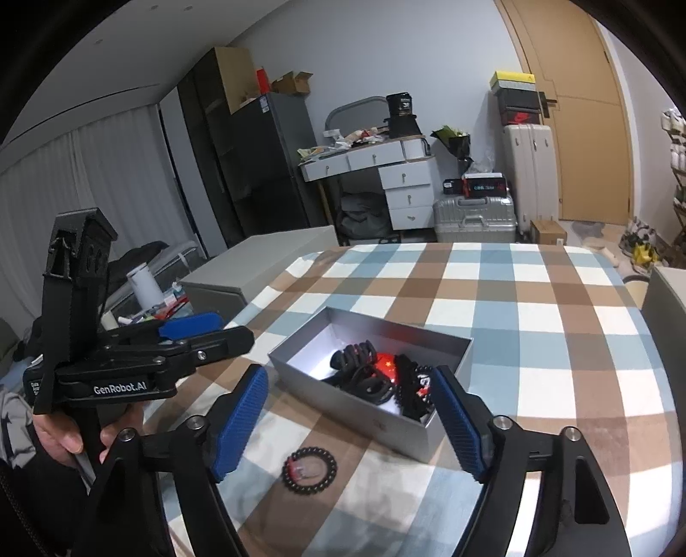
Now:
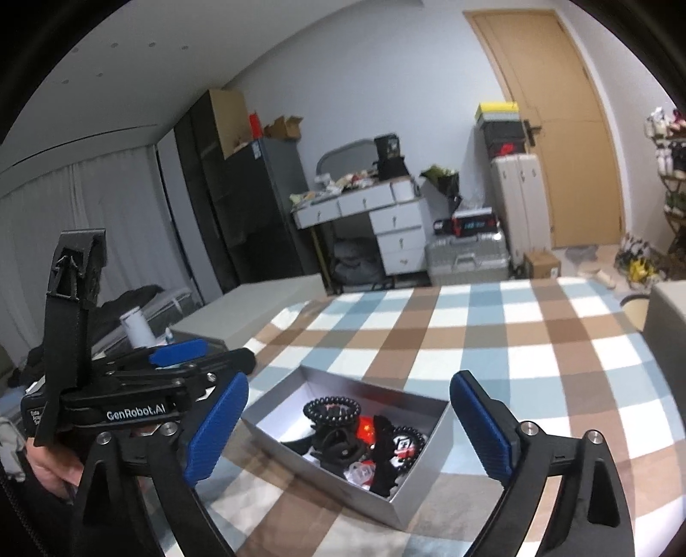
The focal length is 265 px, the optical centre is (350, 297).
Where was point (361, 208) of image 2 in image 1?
[370, 163]
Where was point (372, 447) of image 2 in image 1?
[397, 382]
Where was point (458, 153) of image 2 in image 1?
[471, 116]
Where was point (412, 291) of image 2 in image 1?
[425, 245]
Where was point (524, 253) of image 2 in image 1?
[531, 220]
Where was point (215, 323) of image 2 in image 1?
[226, 274]
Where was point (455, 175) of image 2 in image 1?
[467, 137]
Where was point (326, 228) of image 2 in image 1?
[333, 181]
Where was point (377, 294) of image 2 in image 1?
[390, 246]
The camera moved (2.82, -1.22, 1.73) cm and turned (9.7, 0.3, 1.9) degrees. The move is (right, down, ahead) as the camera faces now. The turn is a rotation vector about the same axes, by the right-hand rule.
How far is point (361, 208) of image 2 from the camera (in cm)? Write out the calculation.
Same point in image 1: (370, 163)
Lens distortion: too large to triangulate
Depth ≈ 169.6 cm
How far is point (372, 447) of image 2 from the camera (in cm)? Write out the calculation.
Same point in image 1: (397, 382)
Lens distortion: too large to triangulate
Depth ≈ 21.8 cm
